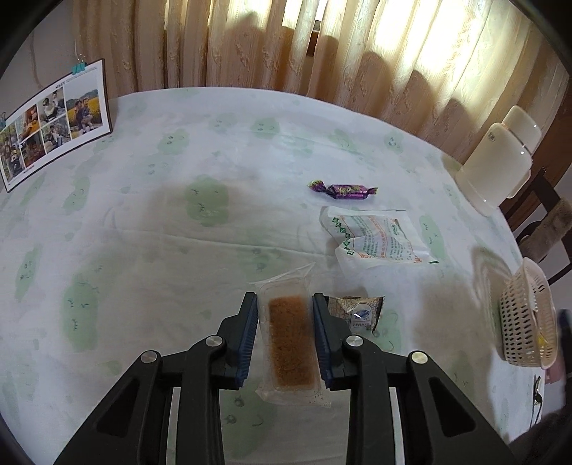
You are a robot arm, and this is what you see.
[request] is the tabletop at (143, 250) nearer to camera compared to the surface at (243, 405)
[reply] No.
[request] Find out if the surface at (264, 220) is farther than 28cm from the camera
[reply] No.
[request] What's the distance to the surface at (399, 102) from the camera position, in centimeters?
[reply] That's 64cm.
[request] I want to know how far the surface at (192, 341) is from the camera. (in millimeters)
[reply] That's 134mm.
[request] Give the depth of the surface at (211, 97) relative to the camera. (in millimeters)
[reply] Estimated at 294mm.
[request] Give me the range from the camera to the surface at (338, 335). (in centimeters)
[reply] Its depth is about 8cm.
